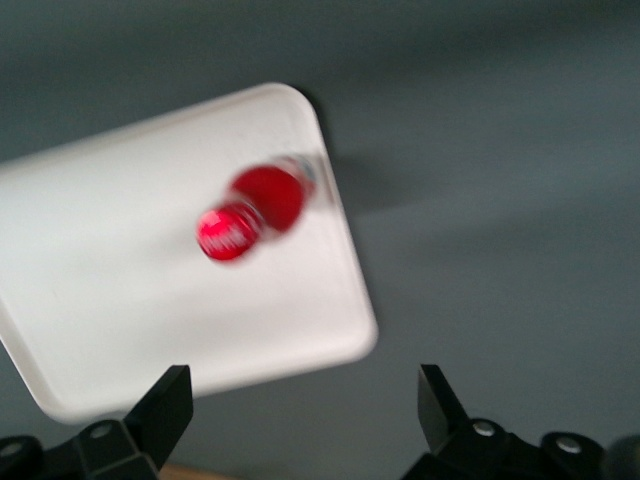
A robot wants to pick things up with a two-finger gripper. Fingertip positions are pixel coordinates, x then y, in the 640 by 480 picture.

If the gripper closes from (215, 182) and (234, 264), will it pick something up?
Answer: Yes

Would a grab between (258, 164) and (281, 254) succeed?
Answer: No

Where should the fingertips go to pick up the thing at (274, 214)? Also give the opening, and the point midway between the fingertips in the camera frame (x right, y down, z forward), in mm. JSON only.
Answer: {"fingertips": [[203, 176], [291, 256]], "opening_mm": 73, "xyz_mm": [-48, -15, 240]}

